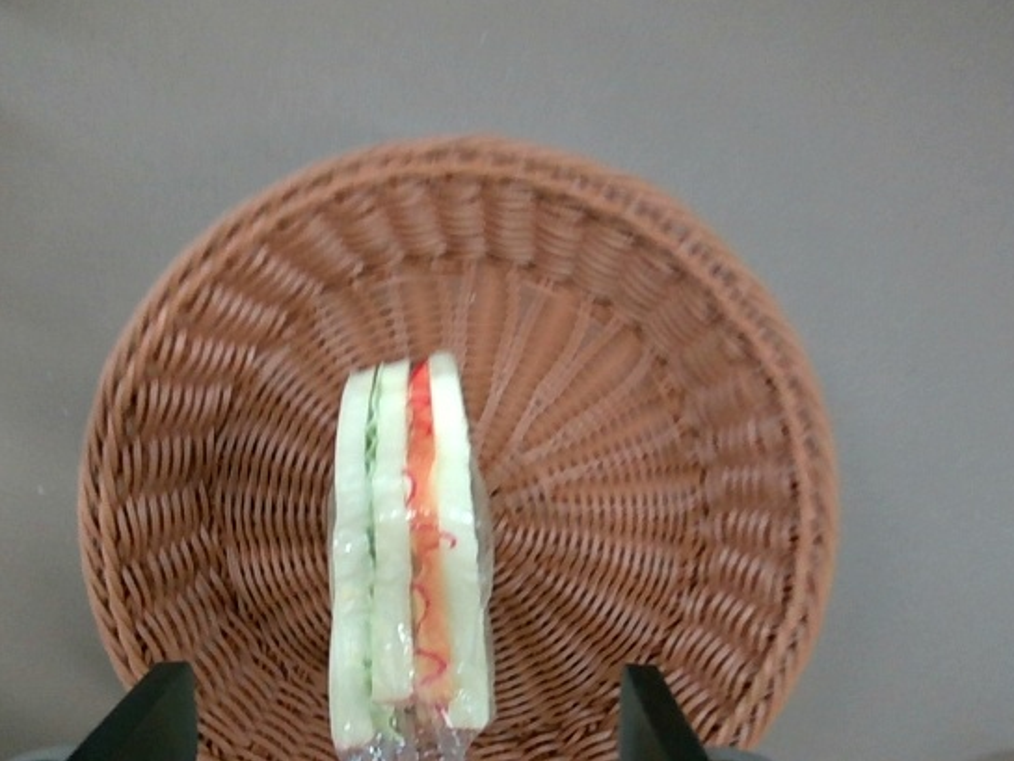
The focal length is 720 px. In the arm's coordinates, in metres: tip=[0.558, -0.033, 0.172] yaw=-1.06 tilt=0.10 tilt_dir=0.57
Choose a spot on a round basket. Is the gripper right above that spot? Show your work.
Round basket: at (653, 449)
Spot straight below the gripper: (427, 599)
Offset right in the picture: about 0.094 m
Offset up in the picture: about 0.038 m
Picture right, in the arm's axes = (cos(yaw), sin(yaw)) = (cos(-1.06), sin(-1.06)) = (0.489, -0.872)
Picture up, in the arm's axes = (-sin(yaw), cos(yaw)) = (0.872, 0.489)
Move = offset right * picture right + offset up * picture up = 0.094 * (0.489, -0.872) + 0.038 * (0.872, 0.489) = (0.079, -0.063) m
Goal = tip + move = (0.558, -0.033) + (0.079, -0.063) = (0.637, -0.096) m
Distance to move = sqrt(0.079^2 + (-0.063)^2) = 0.101 m
Lined up (within 0.02 m)? 0.101 >= 0.02, so no
